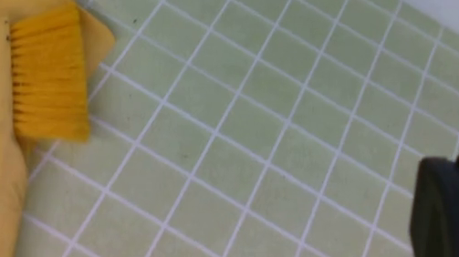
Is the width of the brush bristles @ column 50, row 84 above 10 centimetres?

No.

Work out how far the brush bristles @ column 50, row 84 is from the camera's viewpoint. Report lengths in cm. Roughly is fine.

43

